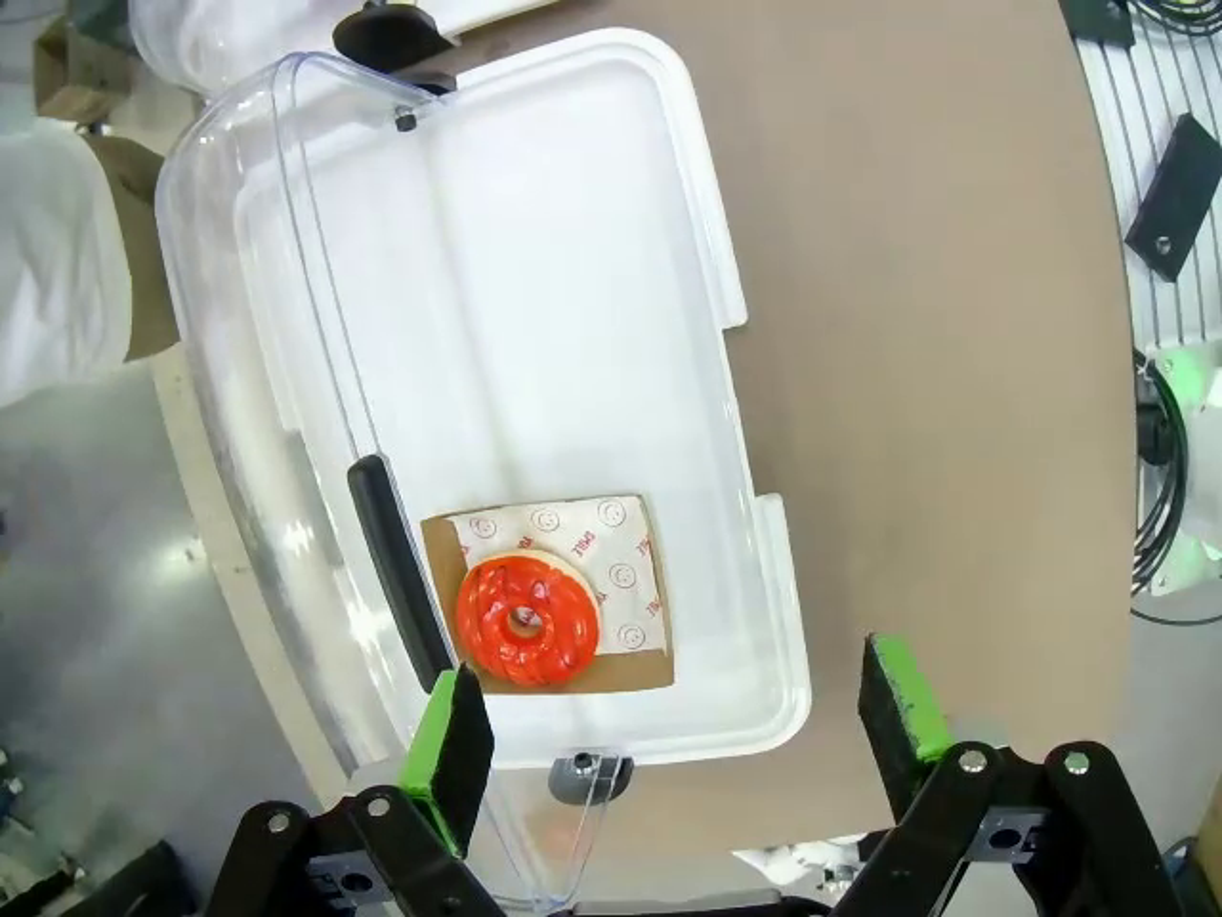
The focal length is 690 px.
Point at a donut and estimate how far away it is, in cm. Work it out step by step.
Pixel: (527, 610)
Edge pixels: (457, 618), (596, 618)
Apparent size = 596 - 457 = 139 px
Real size: about 8.9 cm
Distance from the camera = focal length * real size / apparent size = 690 * 8.9 / 139 = 44.2 cm
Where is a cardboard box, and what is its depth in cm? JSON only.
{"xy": [617, 673], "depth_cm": 43.9}
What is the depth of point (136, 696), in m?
1.772
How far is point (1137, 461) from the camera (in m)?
0.364
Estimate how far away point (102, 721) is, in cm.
186.1
